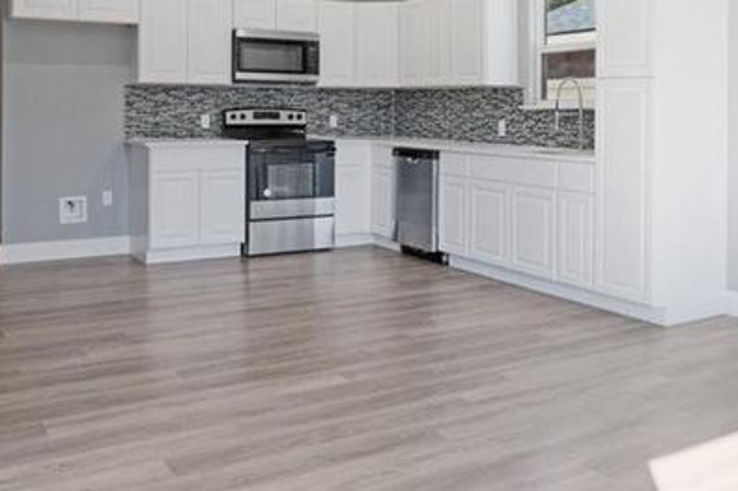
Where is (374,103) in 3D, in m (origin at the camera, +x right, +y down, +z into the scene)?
(0.05, -1.31, 7.93)

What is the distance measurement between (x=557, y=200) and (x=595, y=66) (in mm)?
994

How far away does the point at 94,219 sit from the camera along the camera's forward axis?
6.93 metres

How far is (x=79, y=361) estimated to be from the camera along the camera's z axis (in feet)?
13.6

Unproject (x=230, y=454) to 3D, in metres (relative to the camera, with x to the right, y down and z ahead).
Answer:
(-0.46, 0.69, 3.09)

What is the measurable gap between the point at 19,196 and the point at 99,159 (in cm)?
65

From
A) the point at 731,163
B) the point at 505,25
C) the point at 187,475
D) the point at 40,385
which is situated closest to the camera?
the point at 187,475

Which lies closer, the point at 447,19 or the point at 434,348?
the point at 434,348

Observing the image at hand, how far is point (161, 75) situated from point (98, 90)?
58 centimetres

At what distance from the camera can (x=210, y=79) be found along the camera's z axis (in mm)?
6776

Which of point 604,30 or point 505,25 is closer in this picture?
point 604,30

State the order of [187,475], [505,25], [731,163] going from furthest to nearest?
[505,25], [731,163], [187,475]

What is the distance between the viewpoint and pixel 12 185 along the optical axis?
655 centimetres

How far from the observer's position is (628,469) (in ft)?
9.74

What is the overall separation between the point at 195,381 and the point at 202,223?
2.92 metres

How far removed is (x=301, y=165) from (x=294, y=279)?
49.7 inches

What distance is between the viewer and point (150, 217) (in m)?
6.46

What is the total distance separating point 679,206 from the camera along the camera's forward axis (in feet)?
16.0

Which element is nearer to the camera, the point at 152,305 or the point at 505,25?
the point at 152,305

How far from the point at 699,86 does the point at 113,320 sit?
11.5ft

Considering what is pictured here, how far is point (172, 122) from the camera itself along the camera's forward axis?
710cm

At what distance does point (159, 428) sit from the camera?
3.32m

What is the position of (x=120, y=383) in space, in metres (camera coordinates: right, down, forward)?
(-1.04, 0.56, 3.82)
